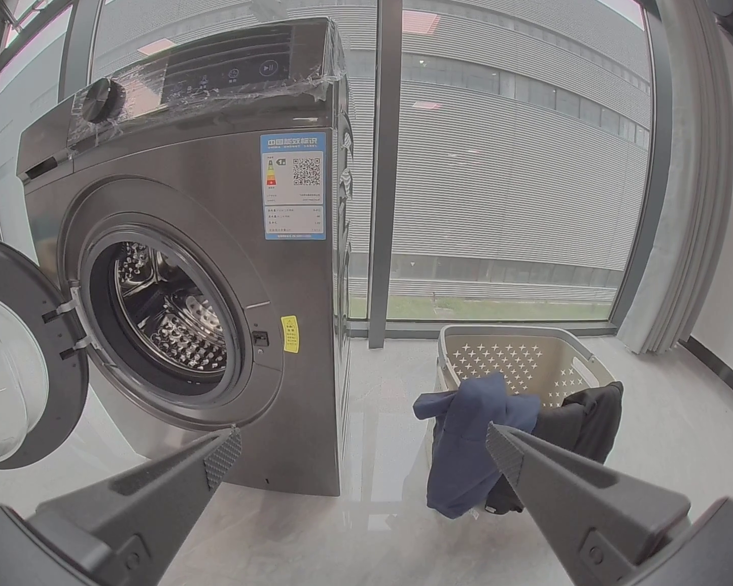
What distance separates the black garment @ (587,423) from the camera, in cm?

Around 38.2 cm.

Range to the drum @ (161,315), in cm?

Around 60.2 cm.

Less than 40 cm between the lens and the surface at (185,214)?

Yes.

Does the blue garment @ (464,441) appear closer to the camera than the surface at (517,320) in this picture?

Yes.

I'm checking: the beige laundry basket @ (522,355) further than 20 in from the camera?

Yes.

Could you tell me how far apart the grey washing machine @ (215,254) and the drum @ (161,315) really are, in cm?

Around 50.3 cm.

